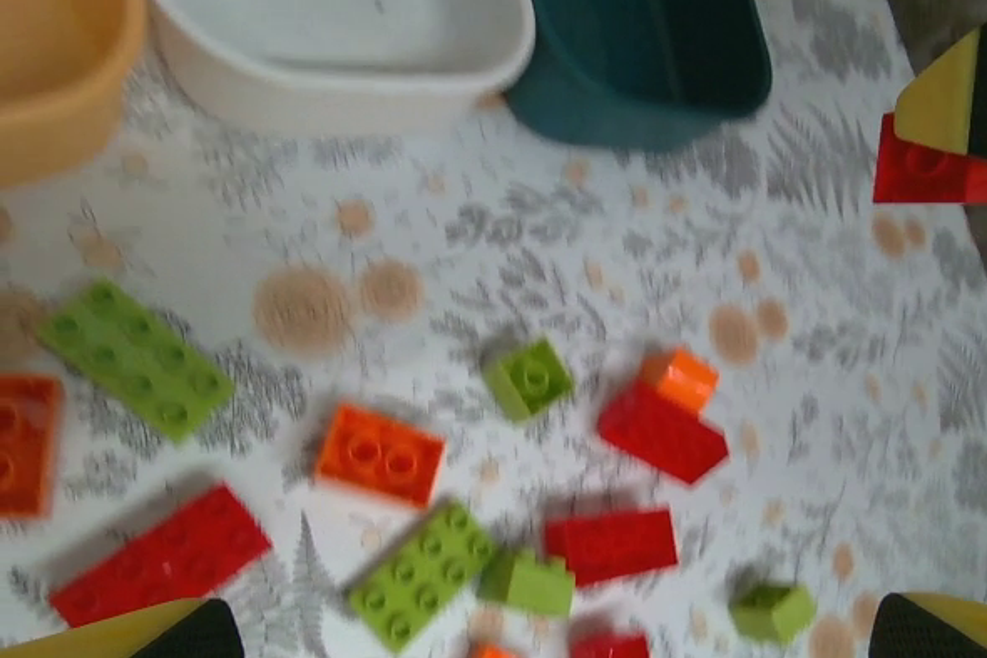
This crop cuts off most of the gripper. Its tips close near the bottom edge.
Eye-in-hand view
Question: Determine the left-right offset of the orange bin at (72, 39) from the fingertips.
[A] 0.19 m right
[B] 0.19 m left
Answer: [B]

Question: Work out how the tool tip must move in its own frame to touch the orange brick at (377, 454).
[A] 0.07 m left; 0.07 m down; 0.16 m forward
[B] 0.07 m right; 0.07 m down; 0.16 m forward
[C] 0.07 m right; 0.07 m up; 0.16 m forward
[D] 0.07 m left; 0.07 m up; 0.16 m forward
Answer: [A]

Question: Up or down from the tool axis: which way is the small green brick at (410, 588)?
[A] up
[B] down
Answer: [B]

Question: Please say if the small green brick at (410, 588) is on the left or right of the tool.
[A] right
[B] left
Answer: [B]

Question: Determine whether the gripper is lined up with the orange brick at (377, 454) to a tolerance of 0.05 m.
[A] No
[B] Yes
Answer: [A]

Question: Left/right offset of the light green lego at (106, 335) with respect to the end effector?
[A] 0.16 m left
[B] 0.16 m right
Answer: [A]

